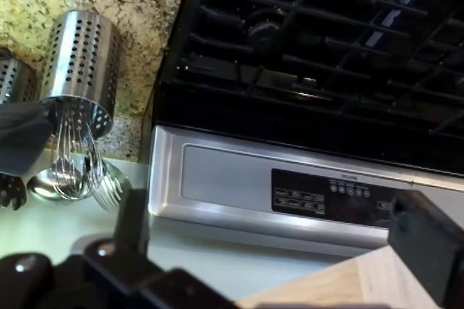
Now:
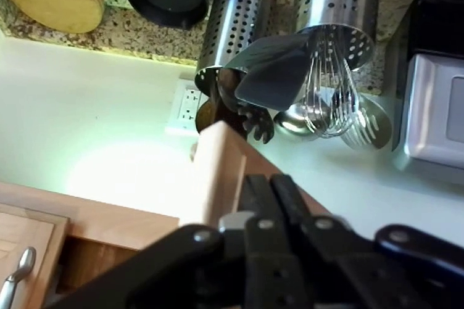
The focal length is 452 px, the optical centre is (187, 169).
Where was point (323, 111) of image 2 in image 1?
[74, 177]
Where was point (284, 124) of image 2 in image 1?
[37, 189]
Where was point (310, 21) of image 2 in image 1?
[51, 93]
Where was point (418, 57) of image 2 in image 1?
[157, 128]
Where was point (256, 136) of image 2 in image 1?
[4, 203]
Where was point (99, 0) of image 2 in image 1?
out of view
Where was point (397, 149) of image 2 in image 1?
[144, 209]
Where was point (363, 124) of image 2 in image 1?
[110, 187]
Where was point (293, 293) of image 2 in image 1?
on the gripper
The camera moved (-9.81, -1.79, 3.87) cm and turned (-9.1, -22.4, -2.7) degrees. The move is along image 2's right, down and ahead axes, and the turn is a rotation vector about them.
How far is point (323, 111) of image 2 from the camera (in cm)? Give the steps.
In image 1: (74, 177)
Lens distortion: small
Corrected for the turn = (74, 177) rotated by (9.1, 22.4, 2.7) degrees = (255, 103)
Disparity in x = 255 − 323 = -68 px
Pixels from centre = 255 − 187 = 68 px
Depth = (focal length × move right − pixels from centre × move ahead) / disparity = (452 × (-9.81) − 68 × 3.87) / (-68) = (-4434.12 − 263.16) / (-68) = -4697.28 / (-68) = 69.1 cm
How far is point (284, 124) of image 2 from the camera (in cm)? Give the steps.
In image 1: (37, 189)
Lens distortion: small
Corrected for the turn = (37, 189) rotated by (9.1, 22.4, 2.7) degrees = (220, 114)
Disparity in x = 220 − 284 = -64 px
Pixels from centre = 220 − 187 = 33 px
Depth = (focal length × move right − pixels from centre × move ahead) / disparity = (452 × (-9.81) − 33 × 3.87) / (-64) = (-4434.12 − 127.71) / (-64) = -4561.83 / (-64) = 71.3 cm
